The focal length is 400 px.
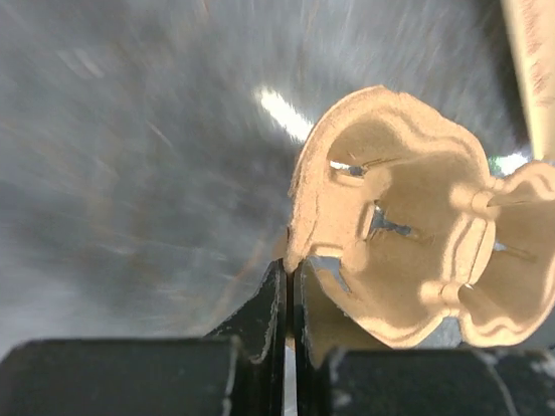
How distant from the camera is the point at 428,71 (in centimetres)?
26.4

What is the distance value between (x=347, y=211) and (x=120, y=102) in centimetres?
13.3

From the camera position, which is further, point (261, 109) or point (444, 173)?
point (261, 109)

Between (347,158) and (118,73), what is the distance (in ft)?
0.427

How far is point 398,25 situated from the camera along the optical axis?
0.832ft

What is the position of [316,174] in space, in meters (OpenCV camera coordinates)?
(0.013, -0.011, 0.135)

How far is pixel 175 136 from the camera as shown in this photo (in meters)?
0.224

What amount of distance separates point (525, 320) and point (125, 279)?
0.767ft

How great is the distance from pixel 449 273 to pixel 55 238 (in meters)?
0.203

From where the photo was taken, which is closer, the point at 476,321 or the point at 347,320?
the point at 347,320

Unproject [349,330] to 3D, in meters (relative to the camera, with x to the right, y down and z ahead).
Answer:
(0.015, 0.026, 0.082)

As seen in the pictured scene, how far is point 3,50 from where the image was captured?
0.197 m

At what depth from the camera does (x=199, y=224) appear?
233mm

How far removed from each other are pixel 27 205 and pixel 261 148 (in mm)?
128

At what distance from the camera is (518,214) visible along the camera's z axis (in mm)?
222

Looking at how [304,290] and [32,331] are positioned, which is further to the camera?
[32,331]

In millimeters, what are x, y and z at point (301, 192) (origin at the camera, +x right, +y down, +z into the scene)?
(8, -5, 133)

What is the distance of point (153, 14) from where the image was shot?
213 millimetres

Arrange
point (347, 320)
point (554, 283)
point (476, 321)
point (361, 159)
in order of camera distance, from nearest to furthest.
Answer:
1. point (347, 320)
2. point (361, 159)
3. point (476, 321)
4. point (554, 283)

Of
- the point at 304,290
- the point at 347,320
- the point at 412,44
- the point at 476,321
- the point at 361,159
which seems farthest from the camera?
the point at 412,44

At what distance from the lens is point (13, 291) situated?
21.0 cm

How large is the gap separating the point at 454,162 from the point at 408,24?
0.131 m

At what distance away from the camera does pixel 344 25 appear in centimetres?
24.3
